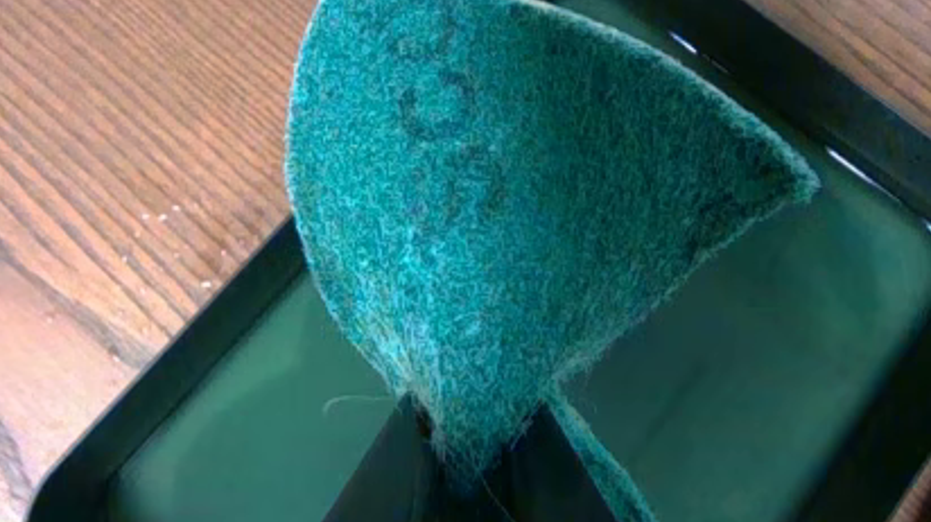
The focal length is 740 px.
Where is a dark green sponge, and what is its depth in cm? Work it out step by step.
Location: (527, 170)
Edge pixels: (324, 294), (628, 37)
Apparent size = sqrt((628 - 324)^2 + (294 - 37)^2) = 398 px
Real size: about 5.0 cm
Depth = focal length * real size / apparent size = 740 * 5.0 / 398 = 9.3 cm
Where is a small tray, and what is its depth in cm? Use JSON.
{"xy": [773, 398], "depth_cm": 24.6}
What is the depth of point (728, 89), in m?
0.27
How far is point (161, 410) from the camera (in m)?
0.23
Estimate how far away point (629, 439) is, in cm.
24.2
